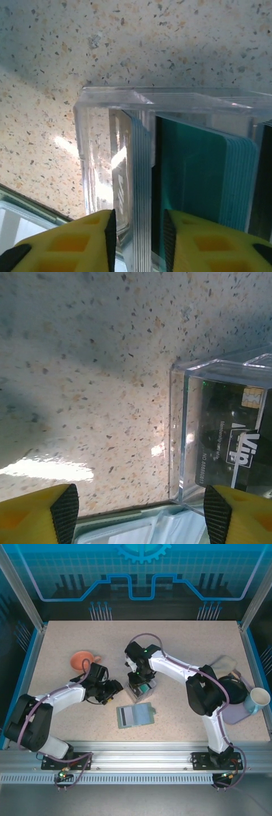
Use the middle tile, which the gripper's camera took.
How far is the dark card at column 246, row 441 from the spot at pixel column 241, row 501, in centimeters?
5.9 cm

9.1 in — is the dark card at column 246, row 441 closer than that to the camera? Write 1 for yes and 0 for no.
1

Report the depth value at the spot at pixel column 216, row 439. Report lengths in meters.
0.137 m

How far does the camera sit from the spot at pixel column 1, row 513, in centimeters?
6.8 cm

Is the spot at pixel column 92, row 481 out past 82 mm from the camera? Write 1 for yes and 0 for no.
1

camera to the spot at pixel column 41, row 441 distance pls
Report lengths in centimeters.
10.5 cm

